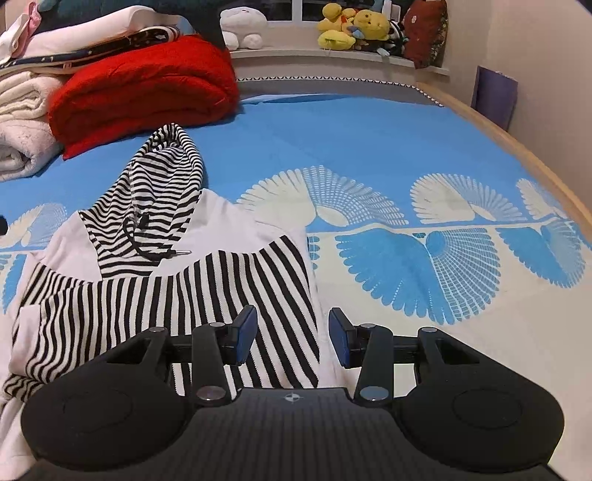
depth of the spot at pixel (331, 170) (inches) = 20
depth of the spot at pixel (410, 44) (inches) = 39
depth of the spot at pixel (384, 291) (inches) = 13
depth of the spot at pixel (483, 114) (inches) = 36
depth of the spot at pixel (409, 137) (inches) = 25
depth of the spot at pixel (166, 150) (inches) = 20
